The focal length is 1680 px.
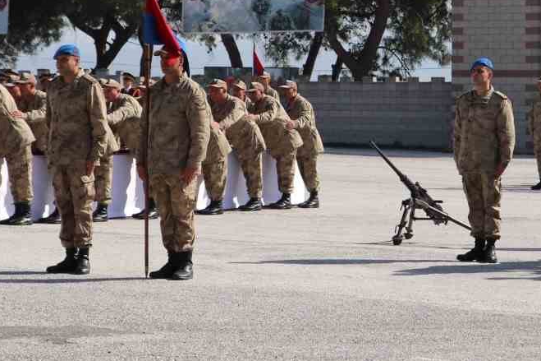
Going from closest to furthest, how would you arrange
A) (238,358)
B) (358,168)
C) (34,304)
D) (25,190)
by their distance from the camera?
(238,358) → (34,304) → (25,190) → (358,168)

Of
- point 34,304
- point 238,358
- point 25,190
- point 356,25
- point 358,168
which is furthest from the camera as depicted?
point 356,25

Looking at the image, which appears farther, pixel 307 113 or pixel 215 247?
pixel 307 113

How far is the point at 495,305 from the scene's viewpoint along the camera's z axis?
12.8 m

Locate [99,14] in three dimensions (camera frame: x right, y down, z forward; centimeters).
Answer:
(-571, -555, 5642)

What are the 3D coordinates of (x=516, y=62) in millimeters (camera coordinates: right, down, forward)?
(6235, -2967, 42221)

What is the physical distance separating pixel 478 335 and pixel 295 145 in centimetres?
1198

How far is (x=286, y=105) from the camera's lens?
23.9 meters

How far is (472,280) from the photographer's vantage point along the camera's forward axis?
577 inches

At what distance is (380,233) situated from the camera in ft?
64.6

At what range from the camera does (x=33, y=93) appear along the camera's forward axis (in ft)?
70.7

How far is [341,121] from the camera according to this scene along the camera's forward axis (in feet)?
151

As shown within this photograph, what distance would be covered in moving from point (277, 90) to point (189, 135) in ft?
41.3

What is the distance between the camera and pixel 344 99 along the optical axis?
45968mm

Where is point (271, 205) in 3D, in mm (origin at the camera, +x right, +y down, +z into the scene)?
(13, 349, 23172)

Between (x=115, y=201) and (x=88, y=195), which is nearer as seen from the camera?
(x=88, y=195)

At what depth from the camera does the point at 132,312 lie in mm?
12155

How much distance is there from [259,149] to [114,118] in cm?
248

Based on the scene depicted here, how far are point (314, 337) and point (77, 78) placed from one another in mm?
5079

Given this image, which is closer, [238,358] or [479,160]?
[238,358]

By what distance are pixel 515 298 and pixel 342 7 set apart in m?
40.8

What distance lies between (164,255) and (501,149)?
3429mm

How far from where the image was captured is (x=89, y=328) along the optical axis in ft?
37.1
